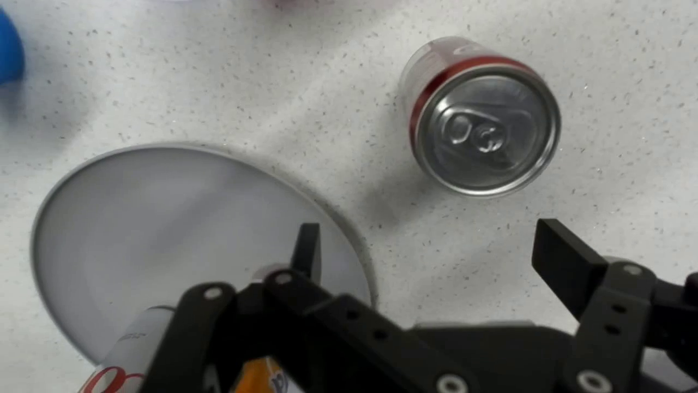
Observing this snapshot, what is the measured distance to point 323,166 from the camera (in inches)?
10.79

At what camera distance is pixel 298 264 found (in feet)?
0.411

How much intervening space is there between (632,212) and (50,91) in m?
0.400

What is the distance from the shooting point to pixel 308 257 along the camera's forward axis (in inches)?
5.09

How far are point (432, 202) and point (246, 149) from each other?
0.439ft

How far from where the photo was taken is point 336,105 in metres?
0.255

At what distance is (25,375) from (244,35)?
0.401 m

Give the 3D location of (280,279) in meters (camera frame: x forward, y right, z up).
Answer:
(0.112, -0.020, -0.025)

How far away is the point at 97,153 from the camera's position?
0.919 feet

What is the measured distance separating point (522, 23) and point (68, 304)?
0.397 metres

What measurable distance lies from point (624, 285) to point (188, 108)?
0.824 feet

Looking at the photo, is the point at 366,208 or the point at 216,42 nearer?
the point at 216,42

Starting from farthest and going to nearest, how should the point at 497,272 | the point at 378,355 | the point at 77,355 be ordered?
the point at 77,355 > the point at 497,272 > the point at 378,355

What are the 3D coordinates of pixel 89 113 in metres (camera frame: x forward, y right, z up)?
(0.267, -0.177, 0.052)

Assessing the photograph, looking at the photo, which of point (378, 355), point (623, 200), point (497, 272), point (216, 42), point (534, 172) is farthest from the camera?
point (497, 272)

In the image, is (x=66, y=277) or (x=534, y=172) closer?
(x=534, y=172)

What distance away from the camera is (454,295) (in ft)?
1.033

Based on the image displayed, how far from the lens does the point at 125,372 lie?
0.272 metres

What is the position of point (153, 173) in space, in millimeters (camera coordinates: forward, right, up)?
(277, -139, 13)

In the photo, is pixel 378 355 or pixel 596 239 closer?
pixel 378 355

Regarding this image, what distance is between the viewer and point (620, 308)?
0.090m

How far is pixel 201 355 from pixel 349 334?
31 mm

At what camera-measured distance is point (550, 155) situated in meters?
0.154
